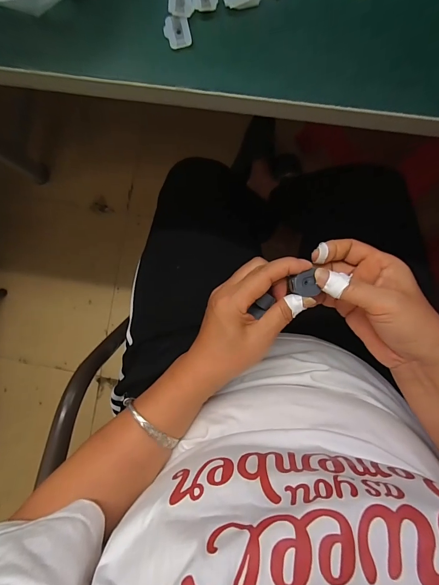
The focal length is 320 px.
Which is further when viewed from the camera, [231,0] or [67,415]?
[67,415]

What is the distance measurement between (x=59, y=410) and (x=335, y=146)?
77.2 centimetres

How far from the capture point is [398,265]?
26.6 cm

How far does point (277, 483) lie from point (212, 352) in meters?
0.11

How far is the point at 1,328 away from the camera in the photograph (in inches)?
38.62

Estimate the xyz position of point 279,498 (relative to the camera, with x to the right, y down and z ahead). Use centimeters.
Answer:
(3.7, 12.7, 19.5)

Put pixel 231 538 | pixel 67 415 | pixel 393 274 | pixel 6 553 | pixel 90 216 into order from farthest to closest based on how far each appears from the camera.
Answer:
1. pixel 90 216
2. pixel 67 415
3. pixel 393 274
4. pixel 6 553
5. pixel 231 538

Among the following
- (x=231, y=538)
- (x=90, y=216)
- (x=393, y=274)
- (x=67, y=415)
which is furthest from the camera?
(x=90, y=216)

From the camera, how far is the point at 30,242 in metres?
0.94

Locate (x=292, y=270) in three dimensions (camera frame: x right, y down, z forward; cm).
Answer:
(6.2, -1.9, 27.0)

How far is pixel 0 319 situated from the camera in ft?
3.22

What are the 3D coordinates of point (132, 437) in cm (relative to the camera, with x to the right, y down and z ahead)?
(-7.8, 13.1, 28.5)

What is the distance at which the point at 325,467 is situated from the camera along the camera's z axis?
22.5 cm

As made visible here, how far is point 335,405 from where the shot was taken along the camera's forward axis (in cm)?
30.1

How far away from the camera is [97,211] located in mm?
976

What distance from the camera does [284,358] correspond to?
1.143ft

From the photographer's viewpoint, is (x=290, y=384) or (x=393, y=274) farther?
(x=290, y=384)

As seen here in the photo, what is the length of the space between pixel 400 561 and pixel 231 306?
0.19 meters

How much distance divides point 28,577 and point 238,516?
12.6cm

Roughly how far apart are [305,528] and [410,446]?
0.18 metres

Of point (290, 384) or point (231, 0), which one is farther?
point (290, 384)

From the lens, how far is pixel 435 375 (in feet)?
0.84

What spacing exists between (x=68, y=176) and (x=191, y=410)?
0.98 metres
